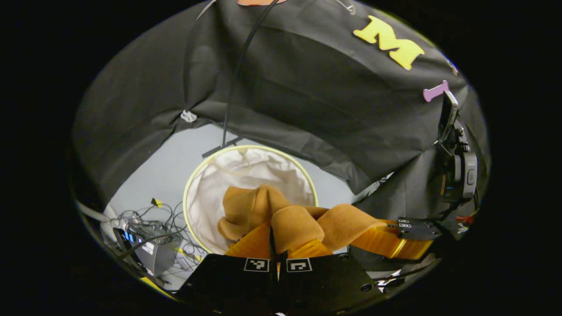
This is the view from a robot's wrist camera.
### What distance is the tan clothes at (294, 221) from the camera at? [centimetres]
Maybe 12.0 centimetres.

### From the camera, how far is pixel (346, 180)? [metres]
1.124 metres.

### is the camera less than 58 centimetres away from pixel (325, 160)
no

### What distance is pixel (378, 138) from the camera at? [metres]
0.734 metres.

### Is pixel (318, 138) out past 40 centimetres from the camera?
yes

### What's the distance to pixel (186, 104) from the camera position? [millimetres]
794 millimetres.

